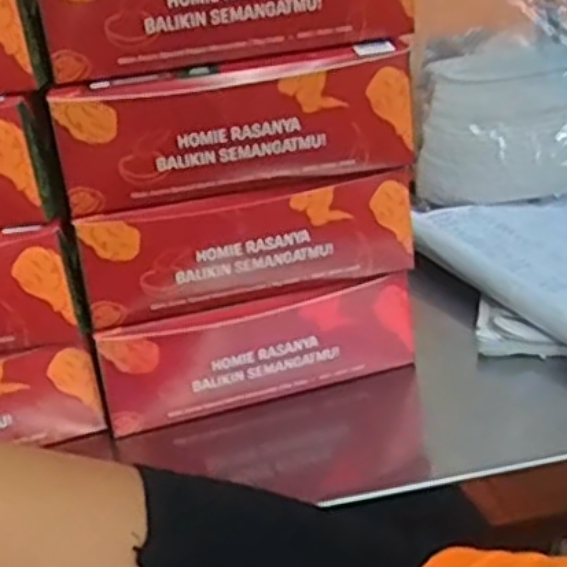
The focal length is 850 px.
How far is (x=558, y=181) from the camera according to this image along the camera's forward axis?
658 mm

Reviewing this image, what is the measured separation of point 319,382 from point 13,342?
0.532ft

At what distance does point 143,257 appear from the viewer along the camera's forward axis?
1.386 feet

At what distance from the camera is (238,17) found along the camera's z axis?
1.256ft

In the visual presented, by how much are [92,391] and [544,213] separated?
0.368 metres

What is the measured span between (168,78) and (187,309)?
0.386 feet

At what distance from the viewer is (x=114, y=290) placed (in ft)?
1.410

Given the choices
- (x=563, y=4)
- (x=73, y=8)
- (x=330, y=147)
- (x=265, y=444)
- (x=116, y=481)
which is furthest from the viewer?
(x=563, y=4)

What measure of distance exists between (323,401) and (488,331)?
103 millimetres

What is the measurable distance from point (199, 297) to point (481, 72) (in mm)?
344

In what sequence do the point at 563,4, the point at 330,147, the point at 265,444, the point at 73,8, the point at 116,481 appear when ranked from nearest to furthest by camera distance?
the point at 116,481, the point at 73,8, the point at 330,147, the point at 265,444, the point at 563,4

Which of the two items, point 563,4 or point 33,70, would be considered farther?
point 563,4

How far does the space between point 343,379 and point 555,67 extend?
0.326 metres

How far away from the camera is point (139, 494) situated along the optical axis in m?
0.330

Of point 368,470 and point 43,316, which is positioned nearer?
point 43,316

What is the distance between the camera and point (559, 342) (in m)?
0.470

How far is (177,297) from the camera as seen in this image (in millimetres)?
437

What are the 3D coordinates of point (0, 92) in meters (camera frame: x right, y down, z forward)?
(-0.126, -0.085, 0.378)

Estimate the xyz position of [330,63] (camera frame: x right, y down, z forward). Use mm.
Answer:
(22, -105, 400)

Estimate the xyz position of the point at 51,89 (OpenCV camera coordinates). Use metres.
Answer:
(-0.105, -0.088, 0.384)

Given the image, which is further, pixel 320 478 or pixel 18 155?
pixel 320 478

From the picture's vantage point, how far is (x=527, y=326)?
491 millimetres

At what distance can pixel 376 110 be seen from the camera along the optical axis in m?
0.407
